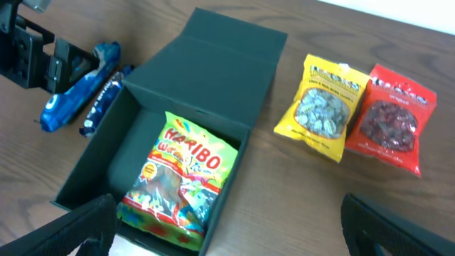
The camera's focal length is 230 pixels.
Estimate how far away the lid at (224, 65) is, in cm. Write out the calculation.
True size ≈ 20.2 cm
Edges: (166, 46), (271, 82)
Size in the image = √((271 - 166)² + (82 - 46)²) = 111 px
Depth = focal length × true size / size in the image = 230 × 20.2 / 111 = 41.9 cm
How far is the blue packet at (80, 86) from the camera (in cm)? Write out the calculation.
True size ≈ 18.7 cm
Edges: (43, 129), (118, 44)
Size in the image = √((118 - 43)² + (129 - 44)²) = 113 px
Depth = focal length × true size / size in the image = 230 × 18.7 / 113 = 38.1 cm
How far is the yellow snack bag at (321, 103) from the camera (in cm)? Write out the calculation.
True size ≈ 9.3 cm
Edges: (297, 93), (351, 117)
Size in the image = √((351 - 297)² + (117 - 93)²) = 59 px
Depth = focal length × true size / size in the image = 230 × 9.3 / 59 = 36.3 cm
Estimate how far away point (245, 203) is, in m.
0.352
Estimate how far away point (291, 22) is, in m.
0.467
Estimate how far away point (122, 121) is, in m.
0.366
